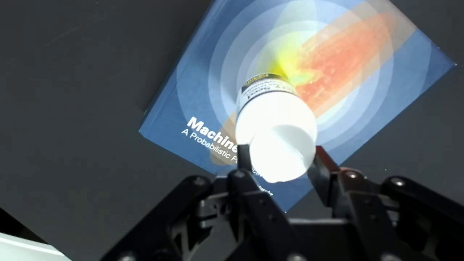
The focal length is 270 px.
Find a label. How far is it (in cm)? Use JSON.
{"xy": [266, 86], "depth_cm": 18.7}
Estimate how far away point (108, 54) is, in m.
0.284
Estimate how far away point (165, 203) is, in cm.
10.3
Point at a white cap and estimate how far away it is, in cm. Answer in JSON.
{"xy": [284, 155], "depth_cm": 16.2}
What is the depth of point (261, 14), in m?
0.223
